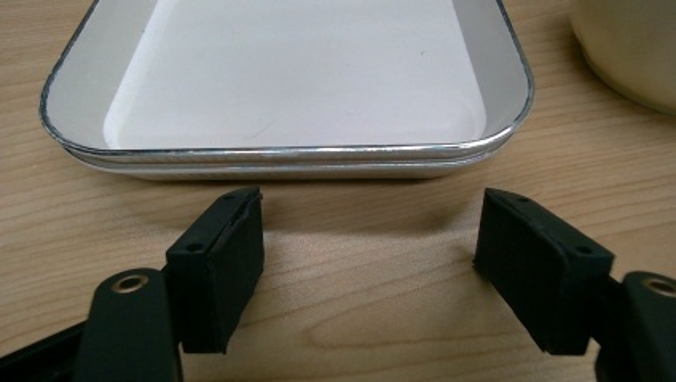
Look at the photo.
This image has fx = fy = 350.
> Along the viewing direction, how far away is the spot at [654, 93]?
12.6 cm
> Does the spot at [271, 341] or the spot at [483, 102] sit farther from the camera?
the spot at [483, 102]
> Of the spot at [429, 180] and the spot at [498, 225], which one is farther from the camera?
the spot at [429, 180]
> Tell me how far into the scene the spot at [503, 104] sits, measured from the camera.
11.7 cm
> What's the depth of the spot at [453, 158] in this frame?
9.7 cm
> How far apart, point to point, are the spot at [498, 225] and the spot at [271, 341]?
6.6 cm
